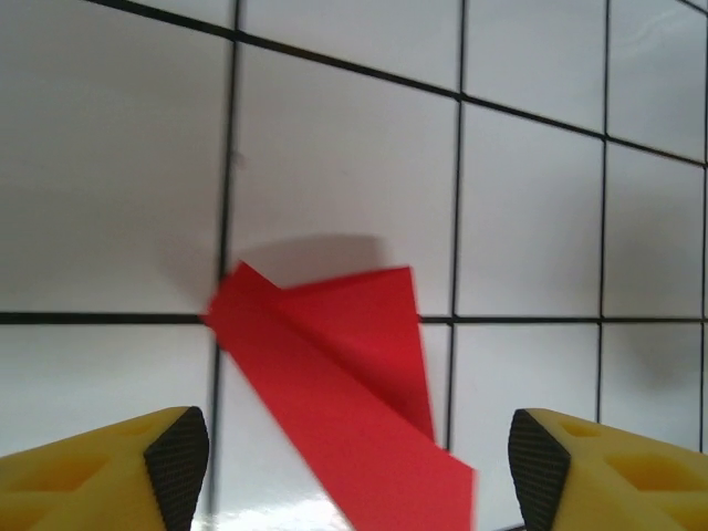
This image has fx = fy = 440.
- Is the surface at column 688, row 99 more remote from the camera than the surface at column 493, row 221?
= yes
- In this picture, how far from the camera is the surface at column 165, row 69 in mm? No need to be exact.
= 144
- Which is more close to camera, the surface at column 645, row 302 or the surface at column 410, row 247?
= surface at column 410, row 247
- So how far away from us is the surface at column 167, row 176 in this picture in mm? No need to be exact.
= 144
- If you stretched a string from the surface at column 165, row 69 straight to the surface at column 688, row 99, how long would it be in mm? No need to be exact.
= 305
